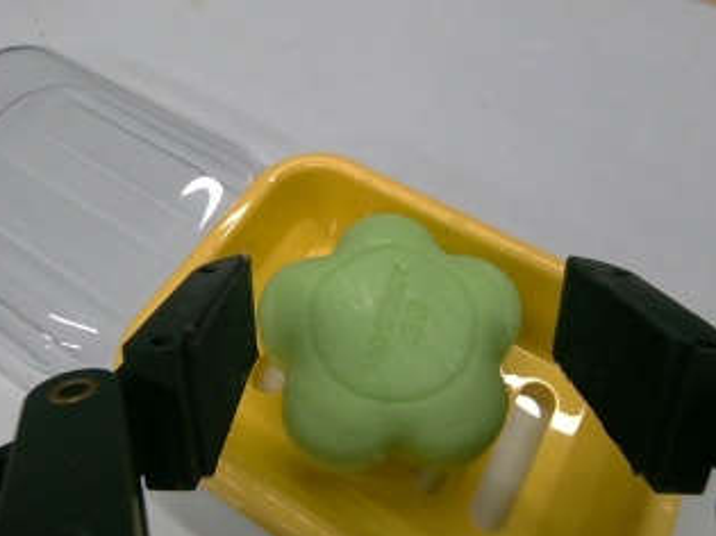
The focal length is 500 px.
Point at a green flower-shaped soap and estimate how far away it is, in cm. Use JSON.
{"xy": [389, 353], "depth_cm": 10.8}
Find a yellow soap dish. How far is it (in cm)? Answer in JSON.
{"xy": [337, 205], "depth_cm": 15.3}
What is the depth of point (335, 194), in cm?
15.0
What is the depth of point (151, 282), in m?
0.168
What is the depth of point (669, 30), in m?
0.232
